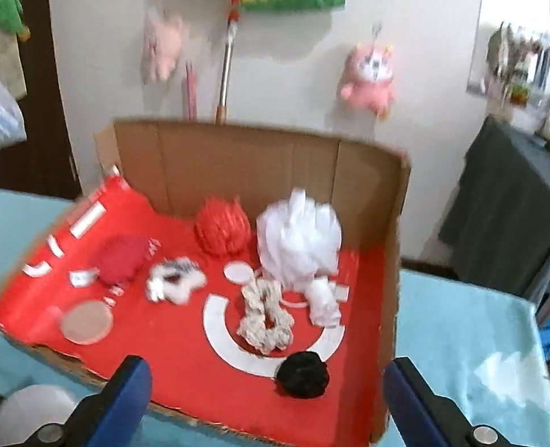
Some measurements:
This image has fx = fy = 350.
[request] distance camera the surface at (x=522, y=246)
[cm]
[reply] 66.2 centimeters from the camera.
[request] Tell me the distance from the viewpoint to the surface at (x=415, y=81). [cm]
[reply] Roughly 107.0 centimeters from the viewpoint.
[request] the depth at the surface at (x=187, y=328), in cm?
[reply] Roughly 31.4 centimeters from the viewpoint.
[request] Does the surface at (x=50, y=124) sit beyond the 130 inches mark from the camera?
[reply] nope
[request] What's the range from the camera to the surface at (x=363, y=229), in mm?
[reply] 402 millimeters from the camera.
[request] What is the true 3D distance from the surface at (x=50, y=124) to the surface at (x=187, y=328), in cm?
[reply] The distance is about 163.3 centimeters.
